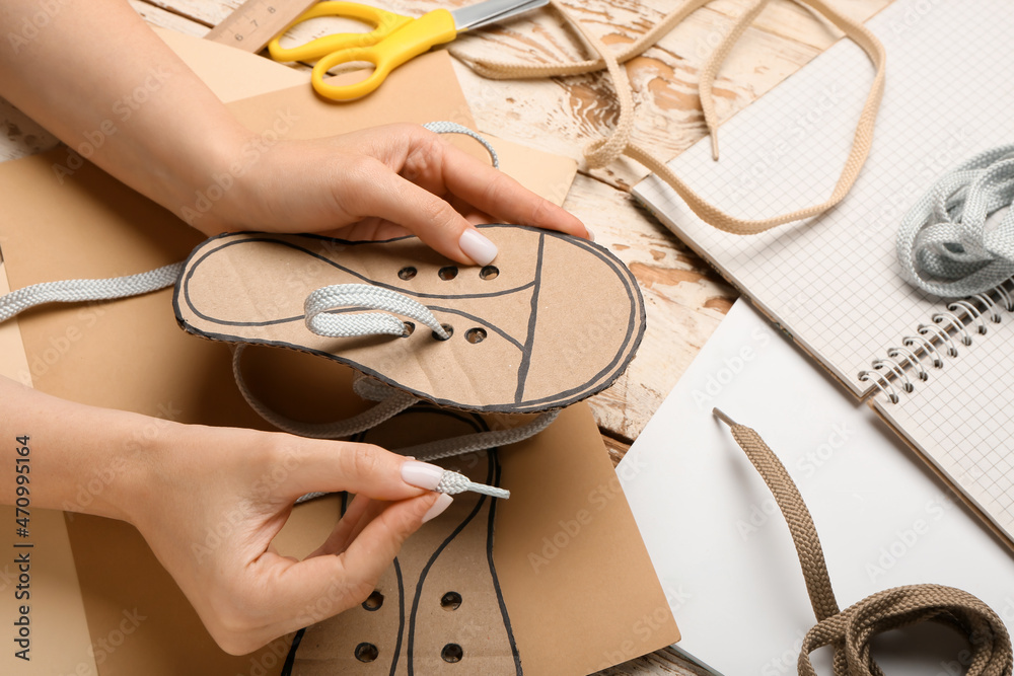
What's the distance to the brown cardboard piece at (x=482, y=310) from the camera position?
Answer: 336 mm.
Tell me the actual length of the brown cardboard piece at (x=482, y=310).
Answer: 180 mm.
